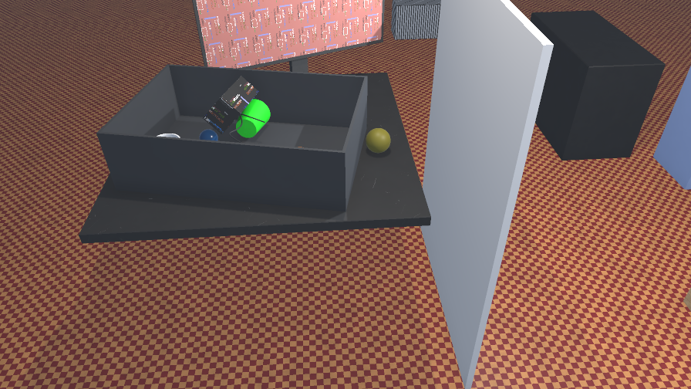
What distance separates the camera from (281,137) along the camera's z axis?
1538mm

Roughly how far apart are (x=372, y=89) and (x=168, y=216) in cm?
84.3

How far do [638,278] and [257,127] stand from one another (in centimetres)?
161.8

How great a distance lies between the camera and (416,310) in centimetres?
195.9

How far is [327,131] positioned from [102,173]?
1.647 m

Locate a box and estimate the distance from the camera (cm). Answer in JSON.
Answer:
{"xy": [230, 105], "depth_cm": 138.7}

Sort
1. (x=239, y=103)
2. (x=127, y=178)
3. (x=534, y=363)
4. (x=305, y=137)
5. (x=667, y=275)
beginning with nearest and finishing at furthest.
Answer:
(x=127, y=178) → (x=239, y=103) → (x=305, y=137) → (x=534, y=363) → (x=667, y=275)

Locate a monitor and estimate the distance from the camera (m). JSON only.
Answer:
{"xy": [284, 30], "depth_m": 1.601}

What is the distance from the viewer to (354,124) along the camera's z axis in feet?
4.205

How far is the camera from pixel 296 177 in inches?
48.42

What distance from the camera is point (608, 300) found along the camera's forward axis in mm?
1988

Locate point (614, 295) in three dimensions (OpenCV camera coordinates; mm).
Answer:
(1033, 387, 2009)

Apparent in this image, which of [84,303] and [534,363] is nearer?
[534,363]

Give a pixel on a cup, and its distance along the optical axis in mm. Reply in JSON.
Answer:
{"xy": [251, 123], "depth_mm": 1483}

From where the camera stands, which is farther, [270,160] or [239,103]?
[239,103]

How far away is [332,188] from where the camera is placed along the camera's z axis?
4.042 feet

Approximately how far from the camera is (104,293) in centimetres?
204.1

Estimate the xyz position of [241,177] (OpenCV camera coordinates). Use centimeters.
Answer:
(-25.1, -4.0, 125.7)

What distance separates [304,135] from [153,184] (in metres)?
0.455

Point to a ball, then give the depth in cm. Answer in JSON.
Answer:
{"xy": [378, 140], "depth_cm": 142.5}

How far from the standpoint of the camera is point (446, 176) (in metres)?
1.812
